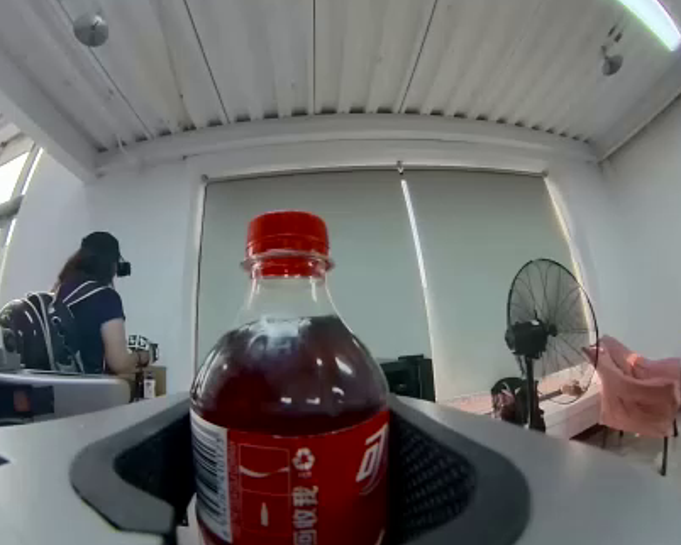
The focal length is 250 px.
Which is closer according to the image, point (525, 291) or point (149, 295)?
point (525, 291)

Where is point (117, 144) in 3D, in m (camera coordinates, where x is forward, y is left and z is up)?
(1.746, 2.110, 1.263)

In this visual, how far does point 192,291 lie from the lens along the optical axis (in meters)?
1.722

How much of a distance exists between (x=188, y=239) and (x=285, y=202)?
85.2cm

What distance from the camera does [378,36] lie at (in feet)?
4.563

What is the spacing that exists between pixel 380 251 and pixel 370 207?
402 mm

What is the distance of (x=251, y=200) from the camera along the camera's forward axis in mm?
2054

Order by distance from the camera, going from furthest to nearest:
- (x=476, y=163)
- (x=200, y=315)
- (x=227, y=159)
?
(x=476, y=163)
(x=227, y=159)
(x=200, y=315)

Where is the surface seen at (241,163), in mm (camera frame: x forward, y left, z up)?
(1995, 836, 955)

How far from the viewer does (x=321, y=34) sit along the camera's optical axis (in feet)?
4.359

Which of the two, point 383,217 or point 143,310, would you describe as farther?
point 383,217

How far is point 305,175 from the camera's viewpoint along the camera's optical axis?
218.0cm

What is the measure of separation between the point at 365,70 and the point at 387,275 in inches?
62.61

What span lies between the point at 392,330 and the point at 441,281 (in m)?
0.576

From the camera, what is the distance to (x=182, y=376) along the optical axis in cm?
145.0

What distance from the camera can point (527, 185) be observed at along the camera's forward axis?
248.1 centimetres

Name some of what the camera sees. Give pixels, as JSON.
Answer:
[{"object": "drink bottle", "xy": [288, 469]}]

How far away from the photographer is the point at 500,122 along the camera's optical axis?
2.276 m
